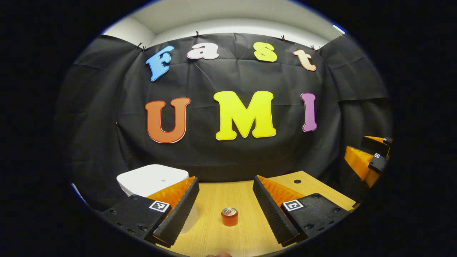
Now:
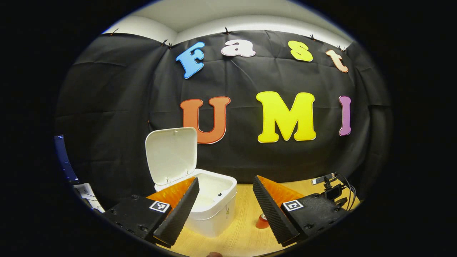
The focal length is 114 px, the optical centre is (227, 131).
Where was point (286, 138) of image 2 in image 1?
[244, 135]
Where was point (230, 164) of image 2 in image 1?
[192, 163]
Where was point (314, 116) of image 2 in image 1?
[272, 113]
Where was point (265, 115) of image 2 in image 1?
[222, 114]
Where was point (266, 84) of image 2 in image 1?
[224, 84]
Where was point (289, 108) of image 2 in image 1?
[246, 106]
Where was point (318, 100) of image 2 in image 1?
[277, 98]
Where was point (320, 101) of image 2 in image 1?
[280, 98]
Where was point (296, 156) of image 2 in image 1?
[256, 152]
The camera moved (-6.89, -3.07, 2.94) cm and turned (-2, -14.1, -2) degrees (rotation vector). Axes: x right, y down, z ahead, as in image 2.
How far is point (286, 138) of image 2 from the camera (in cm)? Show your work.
In image 1: (244, 135)
Lens distortion: too large to triangulate
Depth ≈ 51.9 cm
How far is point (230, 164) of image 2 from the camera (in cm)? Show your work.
In image 1: (192, 163)
Lens distortion: too large to triangulate
Depth ≈ 58.6 cm
